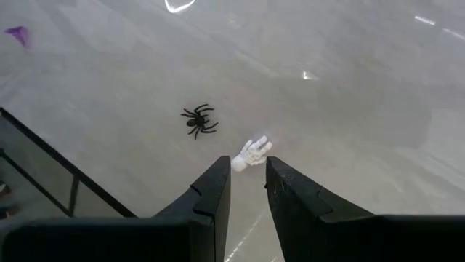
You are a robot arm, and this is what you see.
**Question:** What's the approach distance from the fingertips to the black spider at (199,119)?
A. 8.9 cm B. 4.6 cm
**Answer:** A

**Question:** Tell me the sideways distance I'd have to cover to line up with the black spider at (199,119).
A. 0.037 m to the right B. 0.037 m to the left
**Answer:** B

